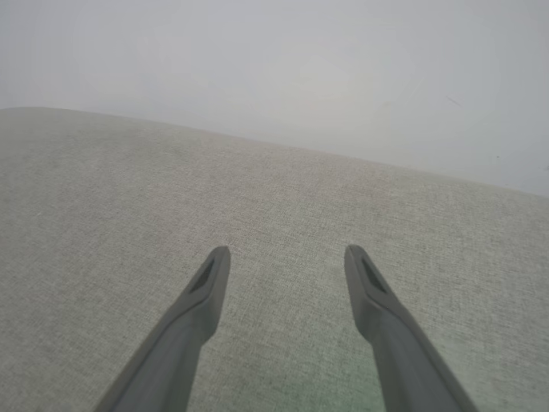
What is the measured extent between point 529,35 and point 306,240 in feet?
1.095

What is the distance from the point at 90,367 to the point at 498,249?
0.251 metres

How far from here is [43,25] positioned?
1.643 feet

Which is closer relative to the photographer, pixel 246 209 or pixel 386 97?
pixel 246 209

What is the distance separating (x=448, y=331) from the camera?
14.4 cm

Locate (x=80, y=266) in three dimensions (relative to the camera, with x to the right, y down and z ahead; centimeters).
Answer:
(-12.3, 3.8, 17.9)

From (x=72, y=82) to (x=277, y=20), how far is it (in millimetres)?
462

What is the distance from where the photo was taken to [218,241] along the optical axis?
0.626ft

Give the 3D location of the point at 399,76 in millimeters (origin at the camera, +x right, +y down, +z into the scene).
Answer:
(159, -164, 353)

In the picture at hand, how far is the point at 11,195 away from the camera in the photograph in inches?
9.47

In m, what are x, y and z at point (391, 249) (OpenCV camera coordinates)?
(0.077, 0.028, 0.184)

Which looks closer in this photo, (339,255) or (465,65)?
(339,255)

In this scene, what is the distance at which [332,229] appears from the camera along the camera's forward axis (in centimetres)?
19.8

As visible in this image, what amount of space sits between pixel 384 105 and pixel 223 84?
24.7 centimetres

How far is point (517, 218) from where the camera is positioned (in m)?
0.210

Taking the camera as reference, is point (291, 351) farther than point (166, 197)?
No

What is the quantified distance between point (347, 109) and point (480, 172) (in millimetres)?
209

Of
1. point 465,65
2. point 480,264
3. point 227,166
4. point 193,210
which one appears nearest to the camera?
point 480,264

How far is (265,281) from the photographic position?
16.7 cm

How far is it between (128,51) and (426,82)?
0.465 m

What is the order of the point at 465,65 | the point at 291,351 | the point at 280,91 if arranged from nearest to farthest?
the point at 291,351
the point at 465,65
the point at 280,91

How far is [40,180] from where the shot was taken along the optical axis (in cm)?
25.7

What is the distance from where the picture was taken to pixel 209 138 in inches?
12.20
